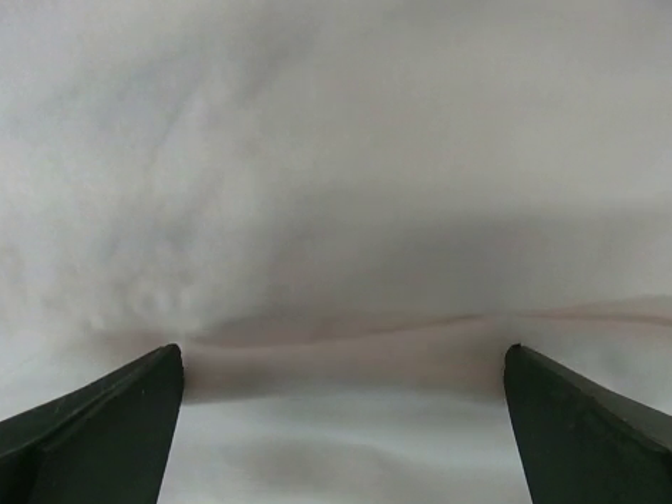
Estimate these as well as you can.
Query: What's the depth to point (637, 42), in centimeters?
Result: 13.7 cm
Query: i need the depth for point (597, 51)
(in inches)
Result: 5.4 in
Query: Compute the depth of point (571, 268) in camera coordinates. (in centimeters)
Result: 15.4 cm
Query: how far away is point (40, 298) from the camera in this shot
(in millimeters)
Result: 167 mm
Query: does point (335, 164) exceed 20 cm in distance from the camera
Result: No
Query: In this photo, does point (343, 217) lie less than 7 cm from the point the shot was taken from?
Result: No
